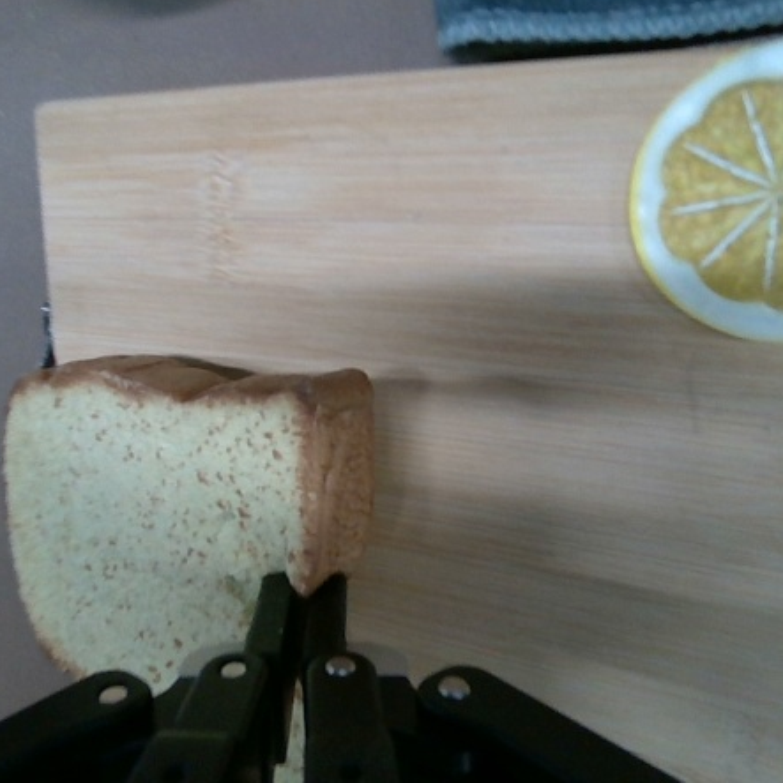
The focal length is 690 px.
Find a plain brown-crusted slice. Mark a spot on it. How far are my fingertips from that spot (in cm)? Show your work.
Where the fingertips would meet: pixel (305, 610), depth ≈ 16.4 cm
Plain brown-crusted slice: pixel (172, 481), depth ≈ 16.3 cm
Ahead = object depth - fingertip depth = 16.3 - 16.4 = -0.1 cm
Right of the fingertips ≈ -3.2 cm
Down from the fingertips ≈ -3.1 cm
Straight-line distance = sqrt(ahead^2 + right^2 + down^2) = sqrt((-0.1)^2 + (-3.2)^2 + (-3.1)^2) = 4.5 cm
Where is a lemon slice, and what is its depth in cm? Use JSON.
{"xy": [773, 195], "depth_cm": 13.5}
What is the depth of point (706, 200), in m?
0.140
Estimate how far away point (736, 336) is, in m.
0.143
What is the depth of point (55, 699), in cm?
10.8
